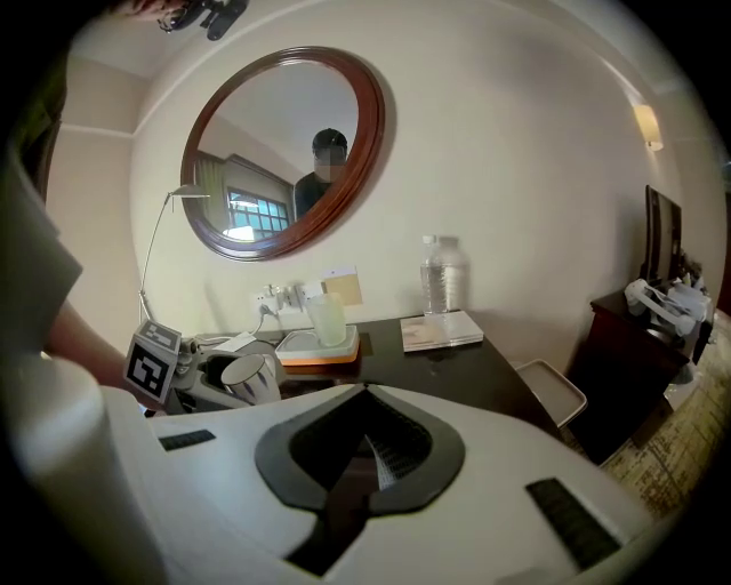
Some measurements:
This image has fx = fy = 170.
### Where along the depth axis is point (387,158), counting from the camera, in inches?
14.9 in

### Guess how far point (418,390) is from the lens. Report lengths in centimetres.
25.2 cm

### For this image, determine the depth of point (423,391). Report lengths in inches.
9.7 in

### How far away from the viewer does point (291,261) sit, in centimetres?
49.0 cm

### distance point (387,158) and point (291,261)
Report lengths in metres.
0.397 m

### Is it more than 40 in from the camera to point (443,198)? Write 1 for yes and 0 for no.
0

